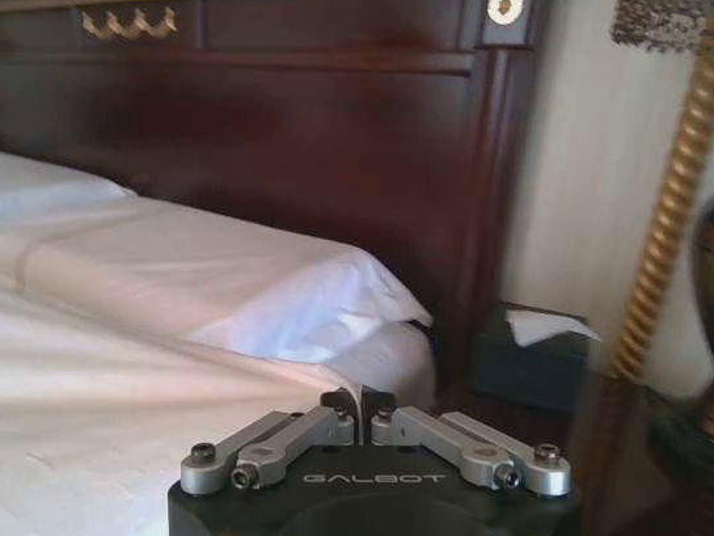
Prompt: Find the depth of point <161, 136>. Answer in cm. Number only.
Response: 118.3

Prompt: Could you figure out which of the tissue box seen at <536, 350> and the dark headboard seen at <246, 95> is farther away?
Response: dark headboard

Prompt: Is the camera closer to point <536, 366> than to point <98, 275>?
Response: Yes

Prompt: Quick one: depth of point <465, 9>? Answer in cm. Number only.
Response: 73.7

